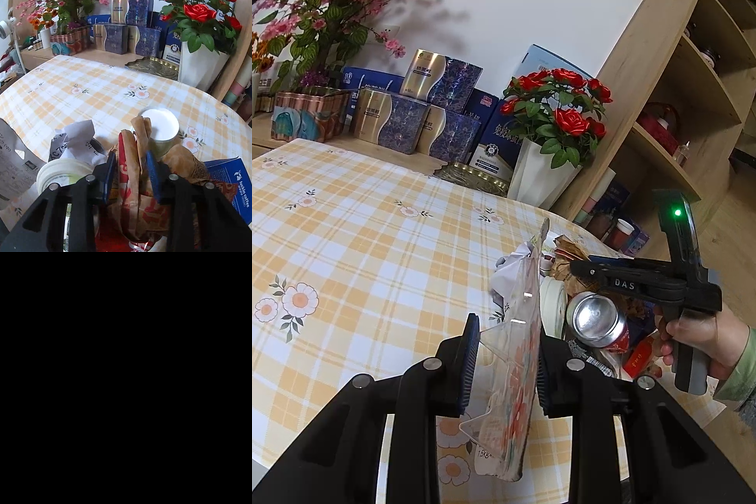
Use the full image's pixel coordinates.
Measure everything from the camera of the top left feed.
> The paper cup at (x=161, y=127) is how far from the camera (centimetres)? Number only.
18.5
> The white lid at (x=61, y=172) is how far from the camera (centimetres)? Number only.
11.8
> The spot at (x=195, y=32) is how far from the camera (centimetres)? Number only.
19.6
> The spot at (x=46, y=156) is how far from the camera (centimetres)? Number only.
19.0
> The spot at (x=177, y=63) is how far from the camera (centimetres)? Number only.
53.3
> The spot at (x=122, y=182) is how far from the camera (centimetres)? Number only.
9.4
